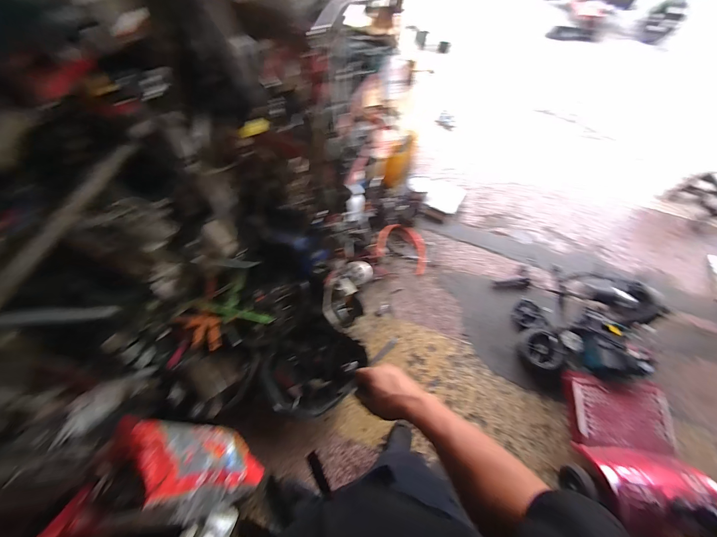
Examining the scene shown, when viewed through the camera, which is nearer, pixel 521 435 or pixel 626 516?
pixel 626 516

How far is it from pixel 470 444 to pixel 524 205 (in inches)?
62.29

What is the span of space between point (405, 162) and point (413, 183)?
139 millimetres

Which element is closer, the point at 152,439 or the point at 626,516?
the point at 152,439

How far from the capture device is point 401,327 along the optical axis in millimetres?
1422

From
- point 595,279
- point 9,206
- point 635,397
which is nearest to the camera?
point 9,206

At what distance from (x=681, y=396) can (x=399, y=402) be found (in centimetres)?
157.8

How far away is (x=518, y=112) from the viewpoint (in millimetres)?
2066

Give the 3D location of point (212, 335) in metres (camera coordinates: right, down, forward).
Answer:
(-0.509, 0.234, 1.071)

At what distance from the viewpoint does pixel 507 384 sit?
133.2 cm

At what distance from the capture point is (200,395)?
1116 mm

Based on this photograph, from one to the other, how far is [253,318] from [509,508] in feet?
3.254

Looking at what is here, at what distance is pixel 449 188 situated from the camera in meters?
1.638

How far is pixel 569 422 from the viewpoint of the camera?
47.56 inches

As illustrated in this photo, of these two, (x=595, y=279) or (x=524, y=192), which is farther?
(x=524, y=192)

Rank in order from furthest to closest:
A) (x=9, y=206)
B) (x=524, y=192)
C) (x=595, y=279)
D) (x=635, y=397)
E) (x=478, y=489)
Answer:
1. (x=524, y=192)
2. (x=595, y=279)
3. (x=635, y=397)
4. (x=9, y=206)
5. (x=478, y=489)

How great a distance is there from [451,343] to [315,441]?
2.304 ft

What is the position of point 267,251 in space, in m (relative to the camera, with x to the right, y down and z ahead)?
(-0.344, -0.066, 1.168)

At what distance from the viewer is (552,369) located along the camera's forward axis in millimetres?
1318

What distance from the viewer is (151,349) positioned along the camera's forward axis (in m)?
0.895

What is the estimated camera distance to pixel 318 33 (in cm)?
62.2

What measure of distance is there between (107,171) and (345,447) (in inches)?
47.12

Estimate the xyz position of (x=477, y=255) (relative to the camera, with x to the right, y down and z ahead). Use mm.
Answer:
(610, -64, 1577)
